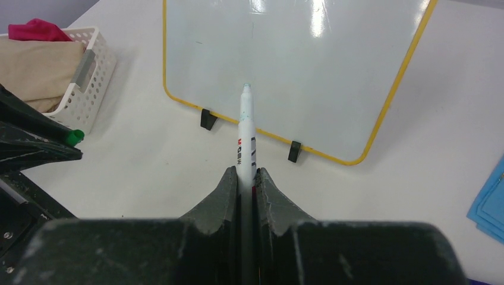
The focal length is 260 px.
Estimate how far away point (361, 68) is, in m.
0.298
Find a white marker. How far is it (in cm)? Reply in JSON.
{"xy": [245, 163], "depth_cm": 13.0}
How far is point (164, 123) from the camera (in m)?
0.462
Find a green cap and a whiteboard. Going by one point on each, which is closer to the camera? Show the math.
Green cap: at (74, 138), depth ≈ 25.0 cm
Whiteboard: at (319, 51), depth ≈ 31.1 cm
Compare the depths: 25.0 < 31.1
Answer: green cap
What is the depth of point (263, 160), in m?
0.401
